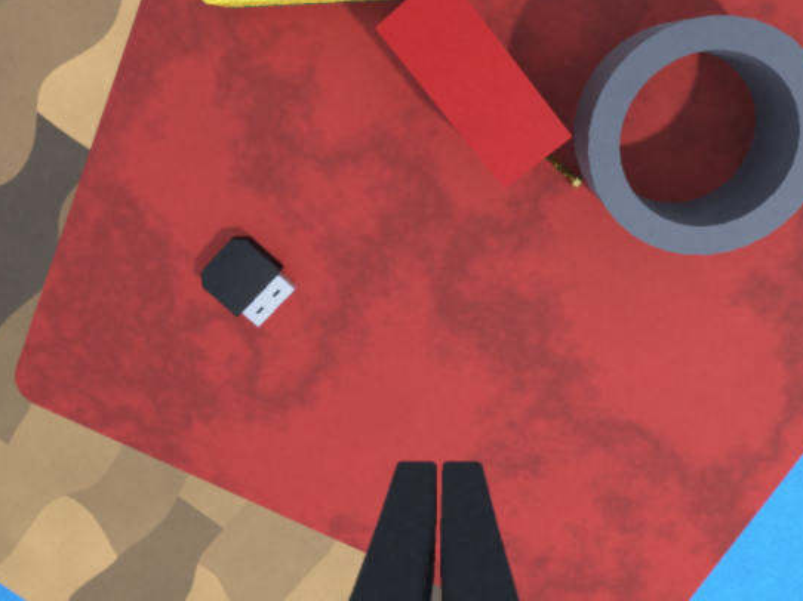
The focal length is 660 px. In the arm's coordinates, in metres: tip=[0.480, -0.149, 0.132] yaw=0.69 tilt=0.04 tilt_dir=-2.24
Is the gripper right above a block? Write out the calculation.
Block: at (473, 79)
Spot straight below the gripper: (466, 211)
Offset right in the picture ≈ 0.003 m
Offset up in the picture ≈ 0.070 m
Picture right, in the arm's axes = (cos(yaw), sin(yaw)) = (cos(0.69), sin(0.69)) = (0.771, 0.637)
Picture up, in the arm's axes = (-sin(yaw), cos(yaw)) = (-0.637, 0.771)
Move = offset right × picture right + offset up × picture up = 0.003 × (0.771, 0.637) + 0.070 × (-0.637, 0.771) = (-0.042, 0.056) m
New position = tip + move = (0.480, -0.149) + (-0.042, 0.056) = (0.438, -0.093) m
Length of the move = √((-0.042)² + 0.056²) = 0.070 m
Lined up (within 0.02 m)? 0.070 ≥ 0.02, so no
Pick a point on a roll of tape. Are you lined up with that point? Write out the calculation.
Roll of tape: at (771, 154)
Spot straight below the gripper: (466, 211)
Offset right in the picture ≈ 0.142 m
Offset up in the picture ≈ 0.035 m
Picture right, in the arm's axes = (cos(yaw), sin(yaw)) = (cos(0.69), sin(0.69)) = (0.771, 0.637)
Picture up, in the arm's axes = (-sin(yaw), cos(yaw)) = (-0.637, 0.771)
Move = offset right × picture right + offset up × picture up = 0.142 × (0.771, 0.637) + 0.035 × (-0.637, 0.771) = (0.087, 0.117) m
New position = tip + move = (0.480, -0.149) + (0.087, 0.117) = (0.567, -0.032) m
Length of the move = √(0.087² + 0.117²) = 0.146 m
Lined up (within 0.02 m)? 0.146 ≥ 0.02, so no
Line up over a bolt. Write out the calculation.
Bolt: at (565, 172)
Spot straight below the gripper: (466, 211)
Offset right in the picture ≈ 0.050 m
Offset up in the picture ≈ 0.023 m
Picture right, in the arm's axes = (cos(yaw), sin(yaw)) = (cos(0.69), sin(0.69)) = (0.771, 0.637)
Picture up, in the arm's axes = (-sin(yaw), cos(yaw)) = (-0.637, 0.771)
Move = offset right × picture right + offset up × picture up = 0.050 × (0.771, 0.637) + 0.023 × (-0.637, 0.771) = (0.024, 0.050) m
New position = tip + move = (0.480, -0.149) + (0.024, 0.050) = (0.504, -0.099) m
Length of the move = √(0.024² + 0.050²) = 0.055 m
Lined up to begin with (within 0.02 m)? 0.055 ≥ 0.02, so no
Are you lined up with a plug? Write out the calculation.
Plug: at (246, 279)
Spot straight below the gripper: (466, 211)
Offset right in the picture ≈ -0.118 m
Offset up in the picture ≈ -0.036 m
Picture right, in the arm's axes = (cos(yaw), sin(yaw)) = (cos(0.69), sin(0.69)) = (0.771, 0.637)
Picture up, in the arm's axes = (-sin(yaw), cos(yaw)) = (-0.637, 0.771)
Move = offset right × picture right + offset up × picture up = -0.118 × (0.771, 0.637) + (-0.036) × (-0.637, 0.771) = (-0.068, -0.103) m
New position = tip + move = (0.480, -0.149) + (-0.068, -0.103) = (0.412, -0.252) m
Length of the move = √((-0.068)² + (-0.103)²) = 0.123 m
Lined up (within 0.02 m)? 0.123 ≥ 0.02, so no
